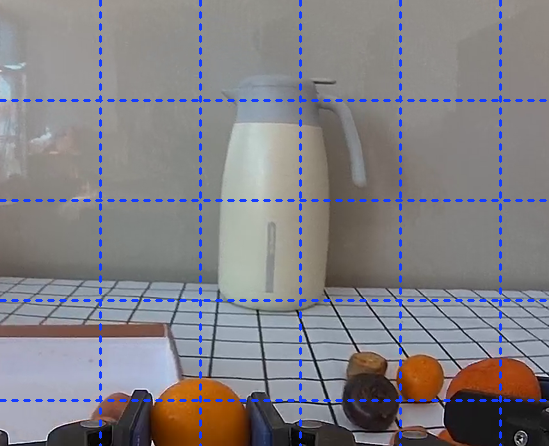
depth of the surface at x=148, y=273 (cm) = 67.6
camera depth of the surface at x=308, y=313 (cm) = 55.2
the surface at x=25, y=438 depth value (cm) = 25.6
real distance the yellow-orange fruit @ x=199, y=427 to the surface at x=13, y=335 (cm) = 28.2
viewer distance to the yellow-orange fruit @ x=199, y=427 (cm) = 12.3
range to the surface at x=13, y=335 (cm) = 33.2
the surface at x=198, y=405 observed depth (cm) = 12.8
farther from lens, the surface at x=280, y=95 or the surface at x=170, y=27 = surface at x=170, y=27
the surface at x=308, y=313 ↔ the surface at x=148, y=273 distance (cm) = 25.7
